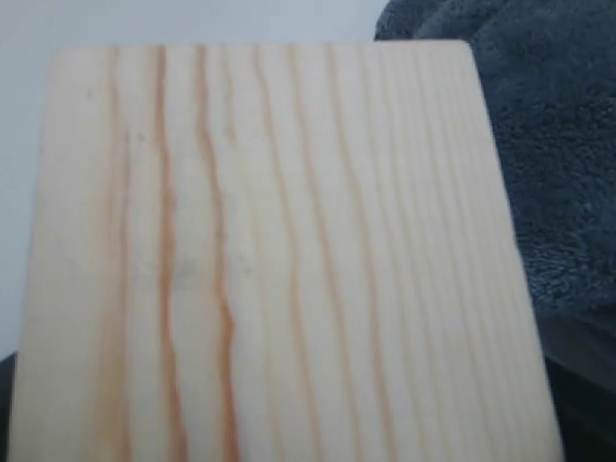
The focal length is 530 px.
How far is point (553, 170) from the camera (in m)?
0.177
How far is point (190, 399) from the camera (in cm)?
6.5
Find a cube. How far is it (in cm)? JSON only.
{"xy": [270, 291], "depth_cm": 7.0}
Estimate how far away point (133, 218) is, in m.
0.072
